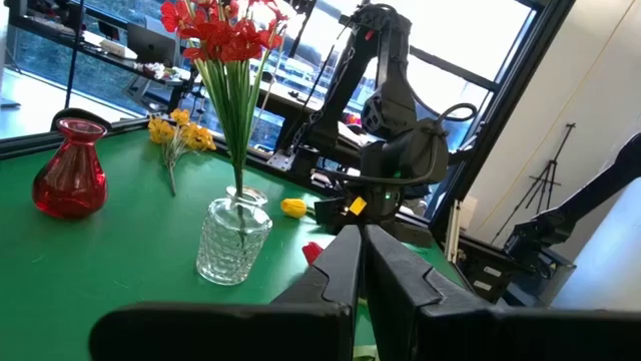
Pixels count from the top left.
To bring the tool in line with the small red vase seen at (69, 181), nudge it left.
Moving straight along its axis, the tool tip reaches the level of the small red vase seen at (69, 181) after 0.232 m.
